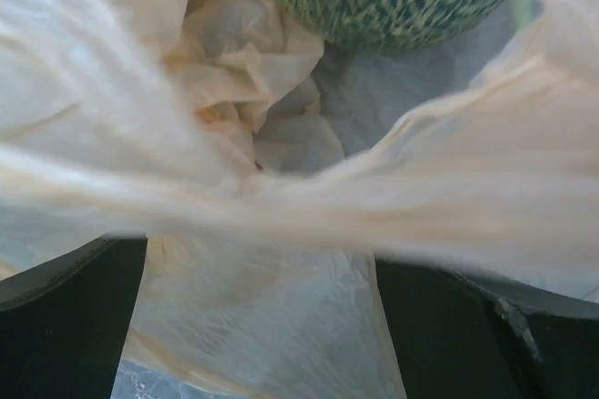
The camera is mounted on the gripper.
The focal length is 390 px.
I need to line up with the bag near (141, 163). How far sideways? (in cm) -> left: 4.3 cm
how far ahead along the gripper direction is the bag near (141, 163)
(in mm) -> 16 mm
